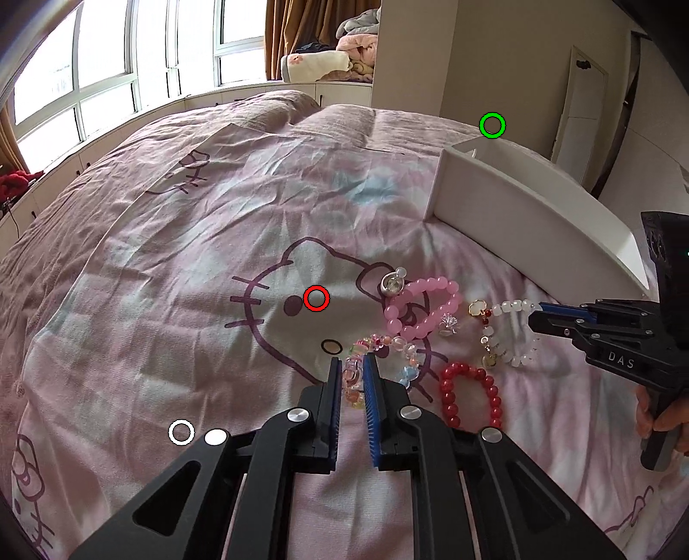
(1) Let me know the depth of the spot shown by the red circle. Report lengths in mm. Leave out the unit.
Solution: 195
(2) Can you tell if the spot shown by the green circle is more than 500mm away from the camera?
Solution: Yes
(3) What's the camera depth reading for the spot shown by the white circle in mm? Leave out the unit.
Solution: 118
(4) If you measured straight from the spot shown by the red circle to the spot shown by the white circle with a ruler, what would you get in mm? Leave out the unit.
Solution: 133
